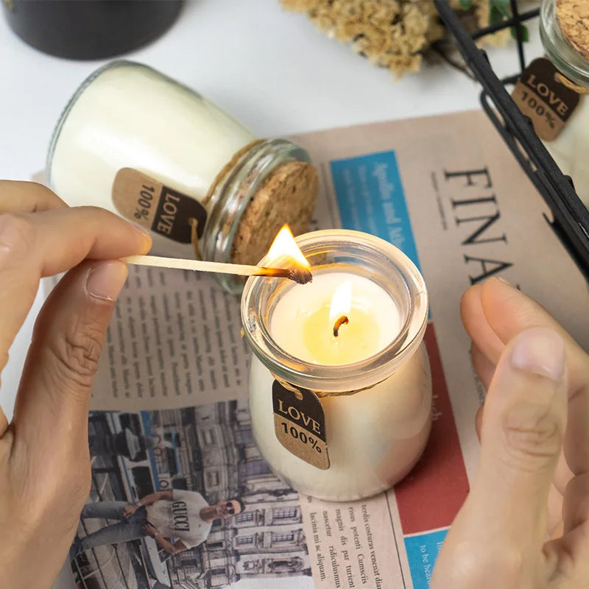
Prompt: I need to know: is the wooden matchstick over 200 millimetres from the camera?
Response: yes

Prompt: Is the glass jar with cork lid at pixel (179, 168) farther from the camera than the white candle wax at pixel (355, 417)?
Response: yes

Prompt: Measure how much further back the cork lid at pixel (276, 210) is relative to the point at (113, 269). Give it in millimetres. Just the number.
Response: 64

